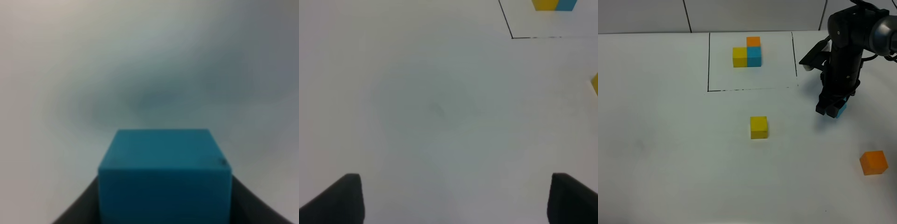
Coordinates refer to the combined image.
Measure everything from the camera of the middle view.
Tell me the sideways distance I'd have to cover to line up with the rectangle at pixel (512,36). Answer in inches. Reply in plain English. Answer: That's 5.1in to the right.
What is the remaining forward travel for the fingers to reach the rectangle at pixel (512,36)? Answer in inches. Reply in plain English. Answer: 14.8in from the fingertips.
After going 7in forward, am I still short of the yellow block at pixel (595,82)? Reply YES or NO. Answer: YES.
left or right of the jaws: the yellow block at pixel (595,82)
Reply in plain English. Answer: Right, no doubt.
